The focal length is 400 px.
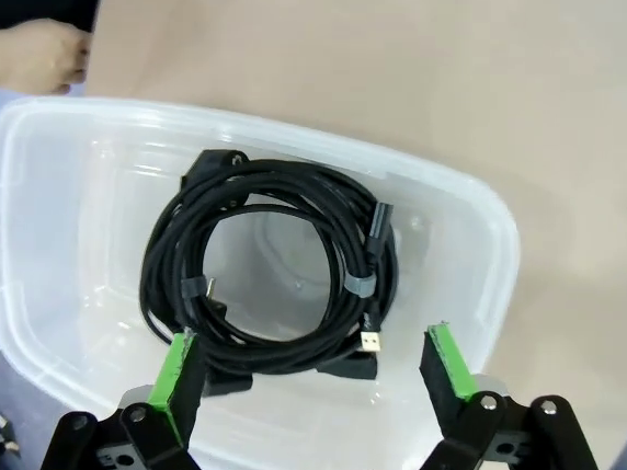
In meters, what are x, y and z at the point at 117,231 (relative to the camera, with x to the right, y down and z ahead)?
(-0.171, -0.003, 0.318)

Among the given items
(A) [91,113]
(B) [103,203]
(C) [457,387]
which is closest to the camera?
(C) [457,387]

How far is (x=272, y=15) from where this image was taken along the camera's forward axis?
10.49 inches

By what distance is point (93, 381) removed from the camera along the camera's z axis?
256 millimetres

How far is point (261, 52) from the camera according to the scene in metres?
0.274

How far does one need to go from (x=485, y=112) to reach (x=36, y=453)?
2.892 meters

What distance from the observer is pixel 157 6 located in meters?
0.278

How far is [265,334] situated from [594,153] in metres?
0.300

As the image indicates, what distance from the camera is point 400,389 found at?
31.0 centimetres

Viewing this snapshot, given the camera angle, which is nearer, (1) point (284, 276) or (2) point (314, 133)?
(2) point (314, 133)

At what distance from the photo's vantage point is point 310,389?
31.6 cm

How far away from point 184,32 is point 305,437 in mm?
340

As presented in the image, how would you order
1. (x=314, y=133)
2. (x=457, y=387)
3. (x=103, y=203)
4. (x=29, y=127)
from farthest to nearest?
(x=103, y=203)
(x=29, y=127)
(x=314, y=133)
(x=457, y=387)

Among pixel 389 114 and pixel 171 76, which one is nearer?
pixel 389 114

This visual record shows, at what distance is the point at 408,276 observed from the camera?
28.8cm

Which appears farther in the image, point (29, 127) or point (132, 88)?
point (132, 88)

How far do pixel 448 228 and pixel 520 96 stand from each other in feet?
0.366

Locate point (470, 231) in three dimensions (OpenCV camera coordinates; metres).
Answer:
(0.115, -0.003, 0.276)

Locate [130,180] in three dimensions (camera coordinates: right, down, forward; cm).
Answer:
(-15.2, -4.6, 30.5)

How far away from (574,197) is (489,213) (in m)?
0.150

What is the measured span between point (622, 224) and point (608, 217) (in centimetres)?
1.6

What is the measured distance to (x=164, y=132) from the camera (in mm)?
290

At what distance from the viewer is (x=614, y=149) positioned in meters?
0.241
